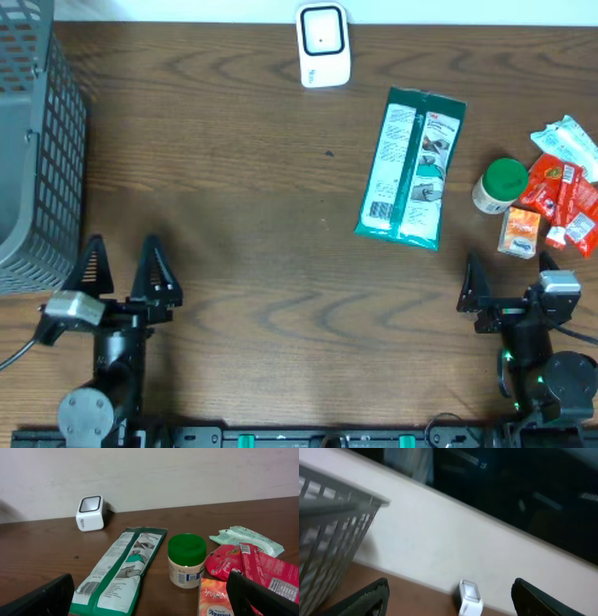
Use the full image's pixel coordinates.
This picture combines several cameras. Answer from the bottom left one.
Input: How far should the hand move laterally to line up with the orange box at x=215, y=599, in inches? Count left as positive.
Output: -3.9
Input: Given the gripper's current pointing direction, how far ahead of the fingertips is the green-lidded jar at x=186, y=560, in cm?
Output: 12.9
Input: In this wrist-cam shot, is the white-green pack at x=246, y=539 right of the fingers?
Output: Yes
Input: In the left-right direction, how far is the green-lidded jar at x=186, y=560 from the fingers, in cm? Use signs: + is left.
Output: -6.1
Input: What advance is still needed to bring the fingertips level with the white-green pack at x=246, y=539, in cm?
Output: 23.1
